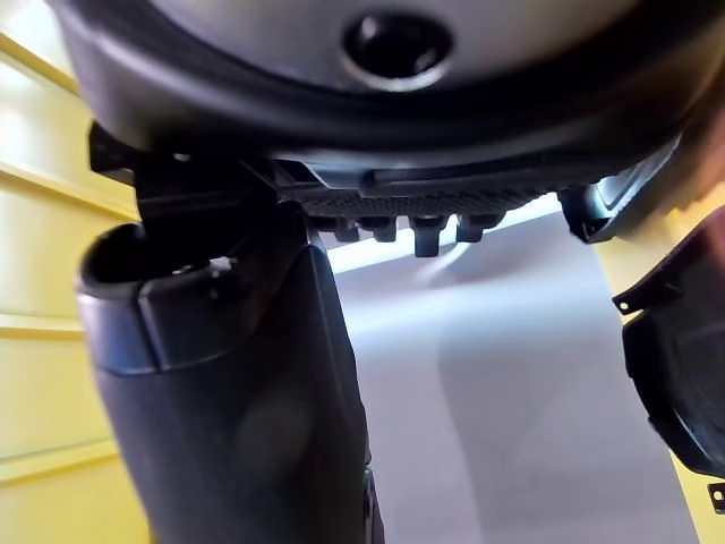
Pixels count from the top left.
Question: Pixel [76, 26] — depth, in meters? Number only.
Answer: 0.047

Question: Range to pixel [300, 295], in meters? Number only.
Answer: 0.068

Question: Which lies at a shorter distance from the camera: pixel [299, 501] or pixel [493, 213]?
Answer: pixel [299, 501]

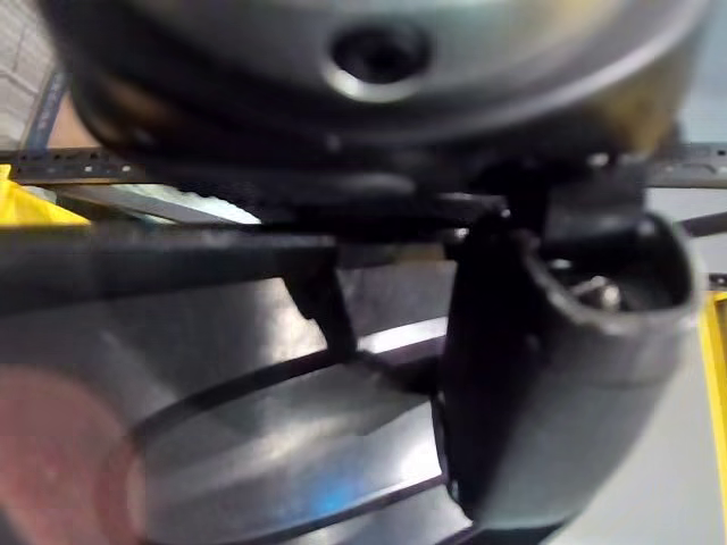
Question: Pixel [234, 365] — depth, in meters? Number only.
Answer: 0.071

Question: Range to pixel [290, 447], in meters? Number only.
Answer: 0.078

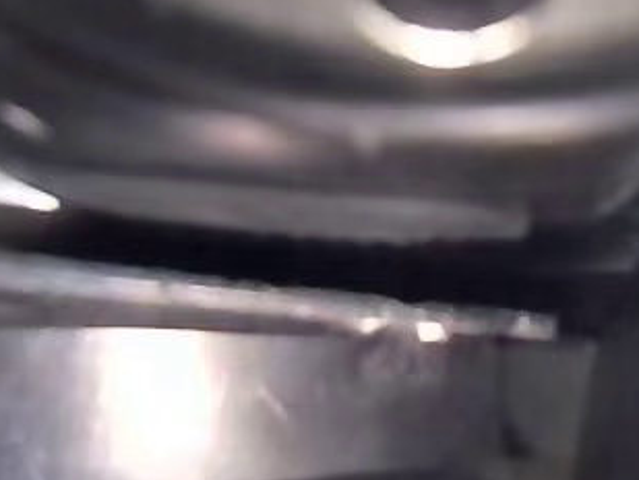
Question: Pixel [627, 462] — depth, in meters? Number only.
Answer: 0.055

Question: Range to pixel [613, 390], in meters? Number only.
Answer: 0.057

